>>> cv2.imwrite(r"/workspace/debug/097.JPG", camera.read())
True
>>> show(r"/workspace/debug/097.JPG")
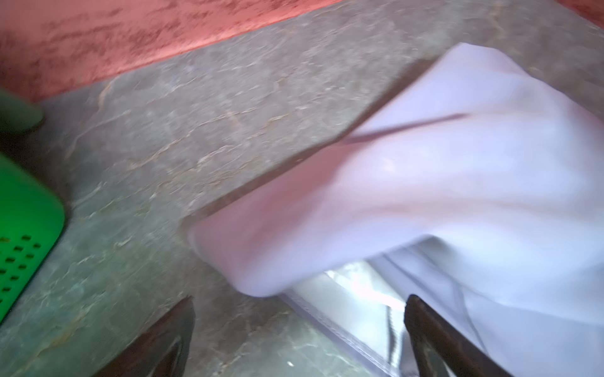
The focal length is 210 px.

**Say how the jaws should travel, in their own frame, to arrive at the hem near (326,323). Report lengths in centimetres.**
2.1 cm to the right, 7.3 cm down and 3.8 cm forward.

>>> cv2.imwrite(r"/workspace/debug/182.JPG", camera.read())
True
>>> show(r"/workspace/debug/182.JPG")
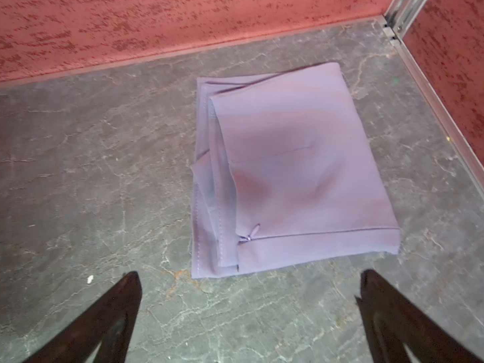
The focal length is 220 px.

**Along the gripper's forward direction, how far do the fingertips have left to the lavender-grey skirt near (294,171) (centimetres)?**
Roughly 15.1 cm ahead of the tips.

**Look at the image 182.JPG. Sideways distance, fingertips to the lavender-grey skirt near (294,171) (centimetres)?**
4.9 cm to the right.

